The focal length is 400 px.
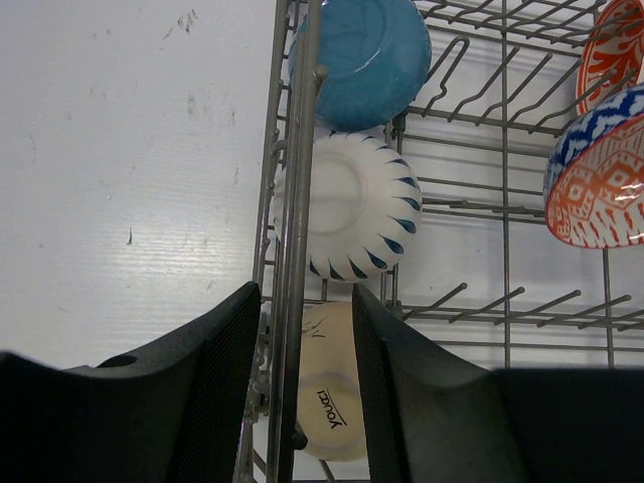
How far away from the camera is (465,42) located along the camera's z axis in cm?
38.2

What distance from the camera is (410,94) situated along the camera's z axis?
0.293m

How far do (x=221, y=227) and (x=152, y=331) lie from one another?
0.345 ft

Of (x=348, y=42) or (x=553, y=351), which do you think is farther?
(x=553, y=351)

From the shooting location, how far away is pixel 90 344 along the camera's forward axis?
319mm

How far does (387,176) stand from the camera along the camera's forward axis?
25.6cm

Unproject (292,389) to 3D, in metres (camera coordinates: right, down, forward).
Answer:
(-0.008, 0.042, 0.113)

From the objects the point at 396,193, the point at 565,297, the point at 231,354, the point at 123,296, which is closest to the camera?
the point at 231,354

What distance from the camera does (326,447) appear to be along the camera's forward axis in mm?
235

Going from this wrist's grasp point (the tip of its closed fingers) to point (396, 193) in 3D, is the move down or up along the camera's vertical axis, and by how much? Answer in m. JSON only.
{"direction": "up", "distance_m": 0.050}

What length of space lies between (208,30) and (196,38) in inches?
0.58

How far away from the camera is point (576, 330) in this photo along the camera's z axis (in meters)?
0.393

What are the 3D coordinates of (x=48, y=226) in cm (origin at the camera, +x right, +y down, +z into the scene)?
(-22.8, -1.4, 32.7)

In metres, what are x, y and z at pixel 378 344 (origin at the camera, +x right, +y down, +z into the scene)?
(0.013, 0.023, 0.088)

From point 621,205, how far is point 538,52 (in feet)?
0.832

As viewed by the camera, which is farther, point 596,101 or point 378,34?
point 596,101

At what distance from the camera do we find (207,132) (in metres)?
0.362

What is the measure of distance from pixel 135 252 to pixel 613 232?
36.0 cm

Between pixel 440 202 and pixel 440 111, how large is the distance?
0.087m

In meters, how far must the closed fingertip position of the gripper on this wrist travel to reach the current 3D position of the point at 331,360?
0.103

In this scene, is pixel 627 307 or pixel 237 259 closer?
pixel 237 259

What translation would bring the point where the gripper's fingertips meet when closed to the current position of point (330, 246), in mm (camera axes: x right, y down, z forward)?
(12, -16, 111)

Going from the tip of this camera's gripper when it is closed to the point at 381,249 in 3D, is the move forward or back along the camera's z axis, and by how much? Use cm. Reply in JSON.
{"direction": "forward", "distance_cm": 11.0}

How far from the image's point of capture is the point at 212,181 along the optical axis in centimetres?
35.6

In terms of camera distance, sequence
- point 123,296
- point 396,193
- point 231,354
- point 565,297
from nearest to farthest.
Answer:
point 231,354 → point 396,193 → point 123,296 → point 565,297

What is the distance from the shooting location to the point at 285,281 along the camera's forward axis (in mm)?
118

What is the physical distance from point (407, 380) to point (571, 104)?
472 mm
